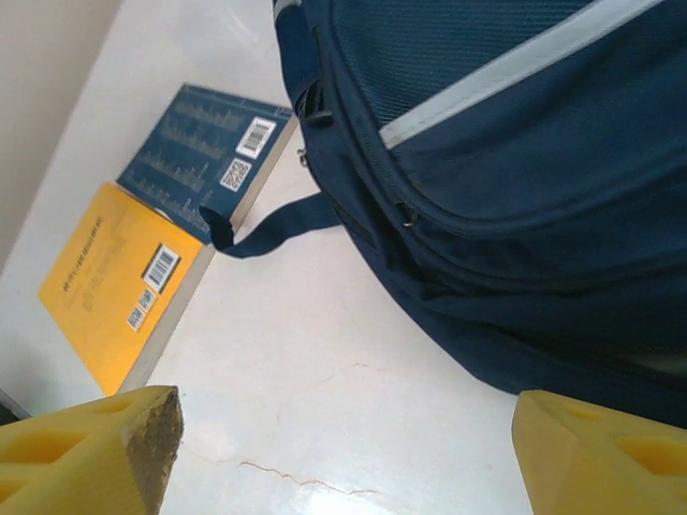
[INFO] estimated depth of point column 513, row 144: 145 mm
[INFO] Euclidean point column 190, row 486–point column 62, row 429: 249 mm
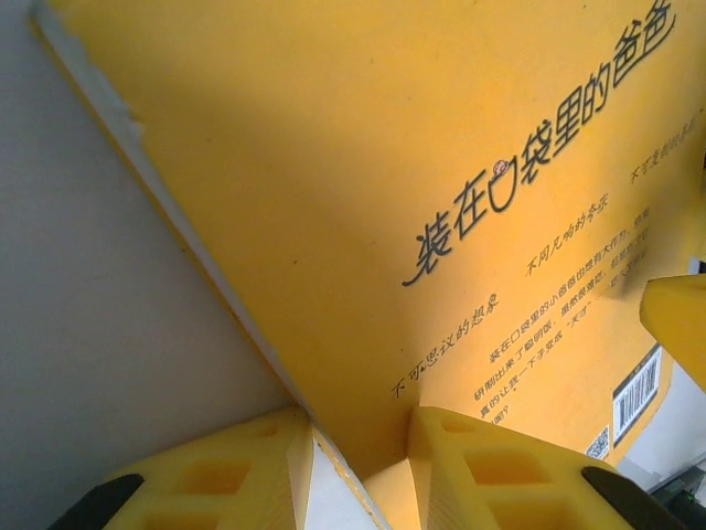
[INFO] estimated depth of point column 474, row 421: 80 mm
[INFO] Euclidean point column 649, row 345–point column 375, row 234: 138 mm
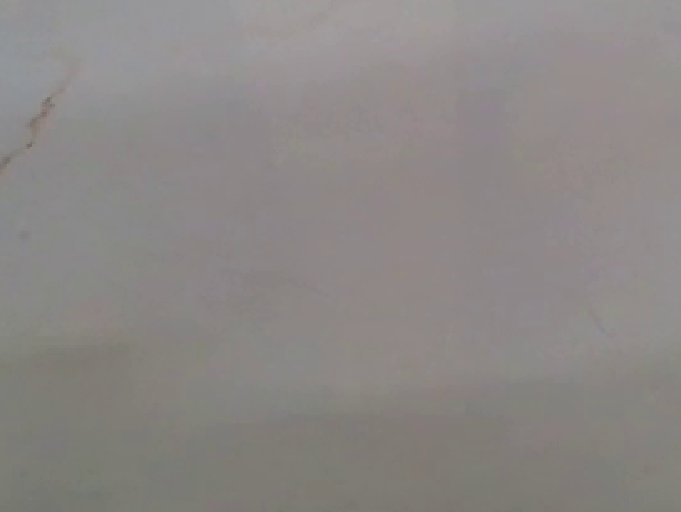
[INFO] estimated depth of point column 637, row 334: 174 mm
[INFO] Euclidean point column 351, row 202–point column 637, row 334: 62 mm
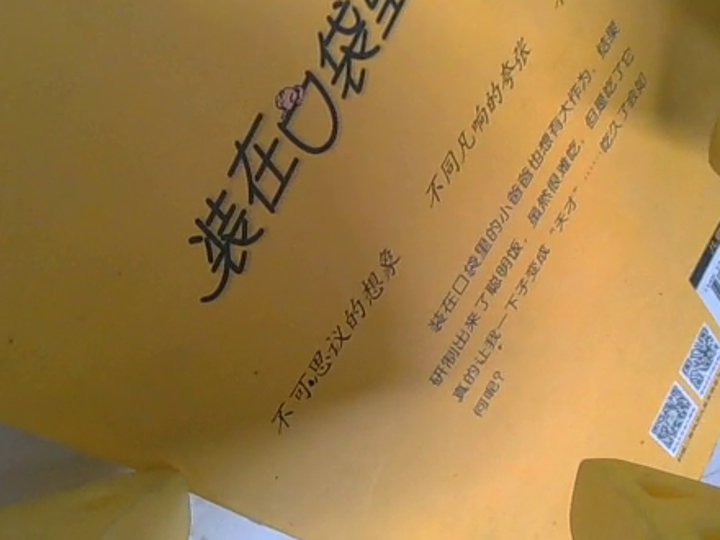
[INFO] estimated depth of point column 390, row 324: 110 mm
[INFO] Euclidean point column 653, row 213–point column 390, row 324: 74 mm
